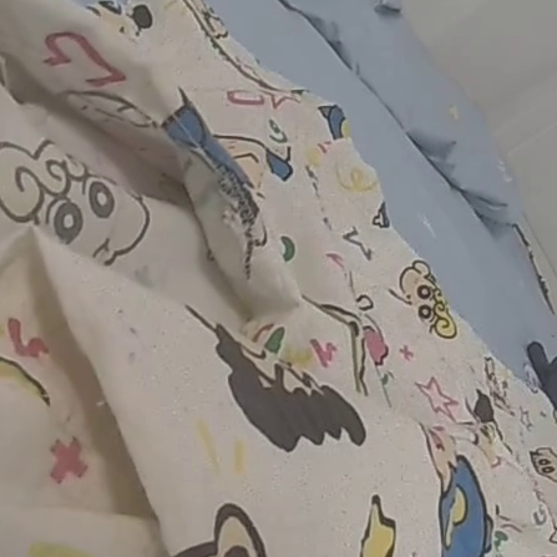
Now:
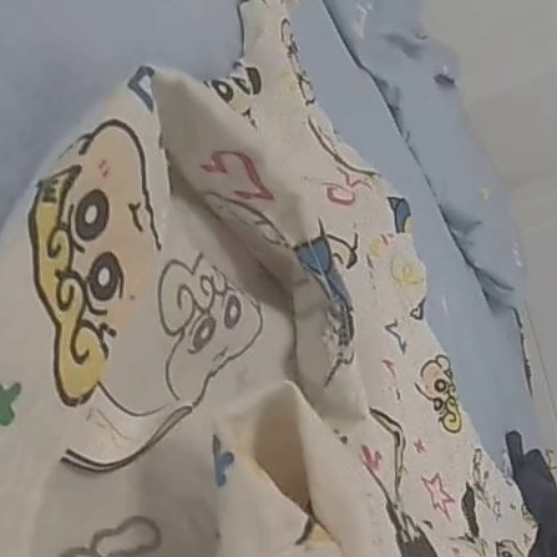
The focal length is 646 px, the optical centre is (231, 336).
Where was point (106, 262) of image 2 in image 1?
out of view
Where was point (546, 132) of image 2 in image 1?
[513, 50]
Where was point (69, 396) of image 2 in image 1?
out of view
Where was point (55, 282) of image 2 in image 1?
out of view
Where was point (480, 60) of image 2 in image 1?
out of view
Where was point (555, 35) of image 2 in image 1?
out of view
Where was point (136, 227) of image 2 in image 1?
out of view
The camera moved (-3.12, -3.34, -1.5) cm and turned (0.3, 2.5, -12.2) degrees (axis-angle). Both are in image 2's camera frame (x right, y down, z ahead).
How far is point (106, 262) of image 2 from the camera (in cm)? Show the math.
Match in image 1: out of view, so can't triangulate
Depth by eye ≈ 12.0 cm
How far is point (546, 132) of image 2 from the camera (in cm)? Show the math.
Match in image 1: (513, 50)
Lens distortion: too large to triangulate
Depth by eye ≈ 165.2 cm
